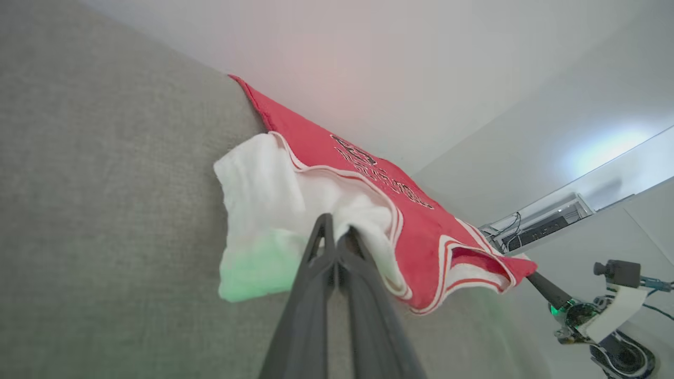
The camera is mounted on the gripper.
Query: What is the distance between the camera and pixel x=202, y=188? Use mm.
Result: 187 mm
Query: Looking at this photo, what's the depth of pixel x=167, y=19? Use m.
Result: 0.345 m
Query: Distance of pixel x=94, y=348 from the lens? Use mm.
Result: 107 mm
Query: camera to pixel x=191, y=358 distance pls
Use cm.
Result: 12.6 cm
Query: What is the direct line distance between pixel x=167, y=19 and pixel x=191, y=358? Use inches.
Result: 16.1 in
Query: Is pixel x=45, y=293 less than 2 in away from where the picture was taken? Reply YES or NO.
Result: NO
